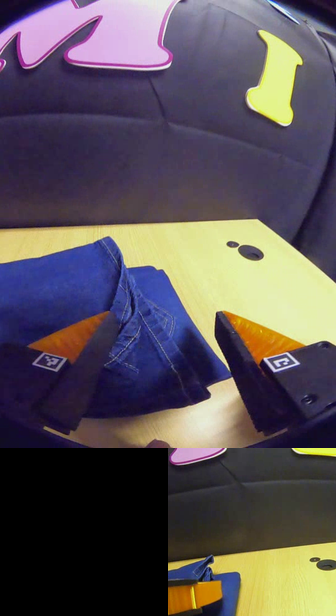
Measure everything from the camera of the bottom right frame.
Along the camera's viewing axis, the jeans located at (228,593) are 32.4 centimetres out.
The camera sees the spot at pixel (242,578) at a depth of 40.5 centimetres.
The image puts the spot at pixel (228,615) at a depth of 26.6 centimetres.
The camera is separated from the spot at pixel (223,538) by 52.6 centimetres.
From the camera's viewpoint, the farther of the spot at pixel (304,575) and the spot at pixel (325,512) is the spot at pixel (325,512).
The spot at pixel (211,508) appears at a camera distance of 48.2 centimetres.
